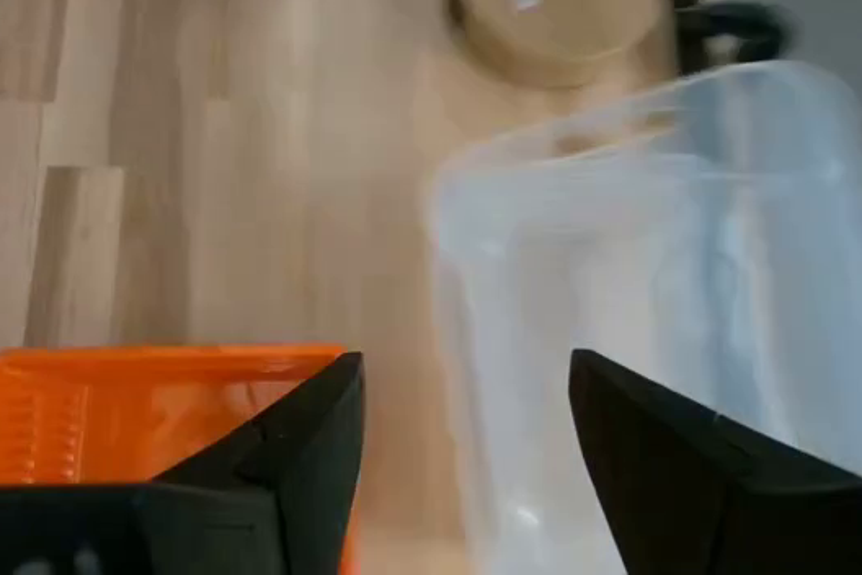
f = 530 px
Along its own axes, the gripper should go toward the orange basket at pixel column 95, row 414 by 7 inches to the left and 4 inches down.
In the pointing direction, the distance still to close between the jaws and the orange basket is 5 inches.
